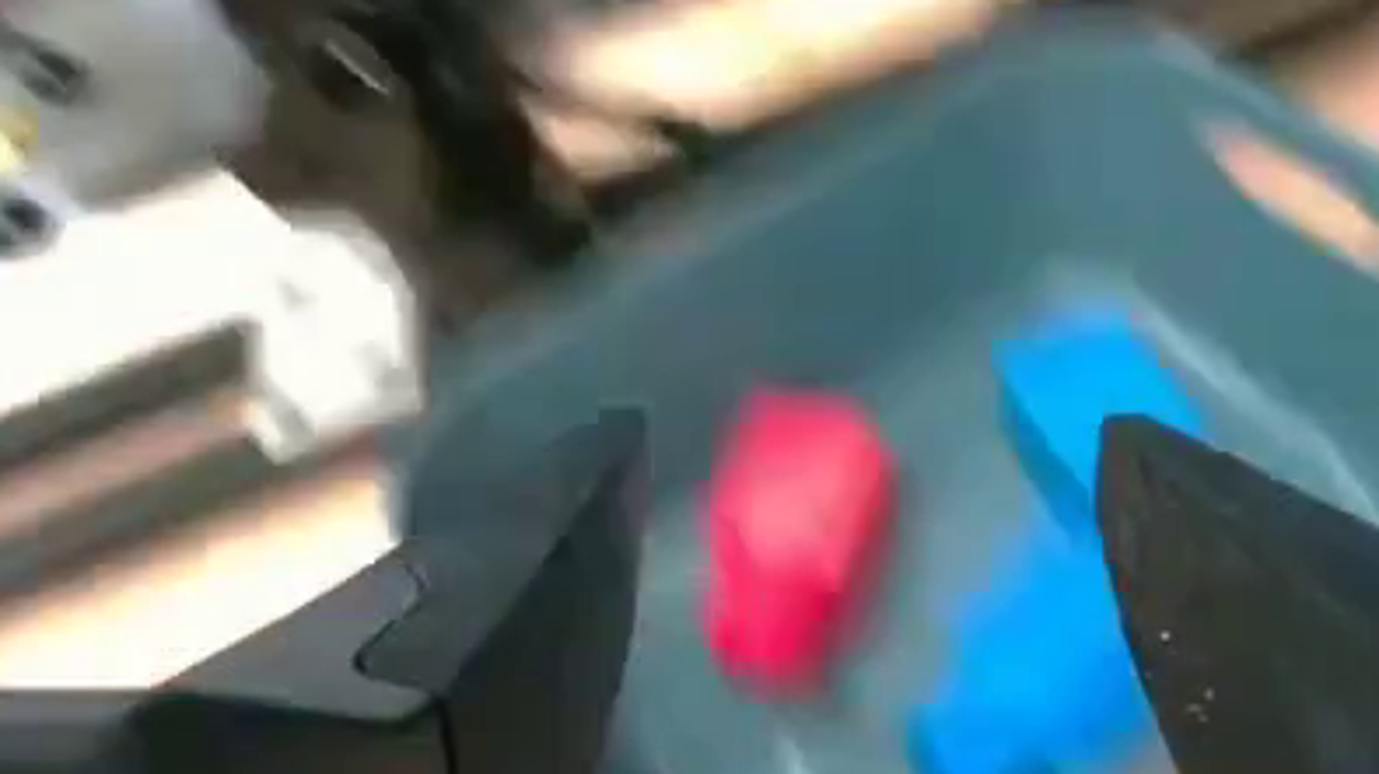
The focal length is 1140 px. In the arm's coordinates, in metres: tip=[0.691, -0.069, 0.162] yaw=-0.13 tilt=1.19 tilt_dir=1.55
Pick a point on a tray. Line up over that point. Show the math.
Tray: pixel (1020, 194)
Spot straight below the gripper: below the picture
Error right in the picture ≈ 0.026 m
Error up in the picture ≈ 0.164 m
Picture right, in the arm's axes = (cos(yaw), sin(yaw)) = (cos(-0.13), sin(-0.13)) = (0.992, -0.130)
Picture up, in the arm's axes = (-sin(yaw), cos(yaw)) = (0.130, 0.992)
Move = error right × picture right + error up × picture up = 0.026 × (0.992, -0.130) + 0.164 × (0.130, 0.992) = (0.047, 0.159) m
Target = tip + move = (0.691, -0.069) + (0.047, 0.159) = (0.738, 0.090) m
Length of the move = √(0.047² + 0.159²) = 0.166 m
Lined up to begin with (within 0.02 m)? 0.166 ≥ 0.02, so no
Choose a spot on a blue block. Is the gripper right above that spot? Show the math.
Blue block: pixel (1083, 372)
Spot straight below the gripper: below the picture
Error right in the picture ≈ 0.031 m
Error up in the picture ≈ 0.106 m
Picture right, in the arm's axes = (cos(yaw), sin(yaw)) = (cos(-0.13), sin(-0.13)) = (0.992, -0.130)
Picture up, in the arm's axes = (-sin(yaw), cos(yaw)) = (0.130, 0.992)
Move = error right × picture right + error up × picture up = 0.031 × (0.992, -0.130) + 0.106 × (0.130, 0.992) = (0.045, 0.101) m
Target = tip + move = (0.691, -0.069) + (0.045, 0.101) = (0.736, 0.032) m
Length of the move = √(0.045² + 0.101²) = 0.111 m
Lined up (within 0.02 m)? 0.111 ≥ 0.02, so no
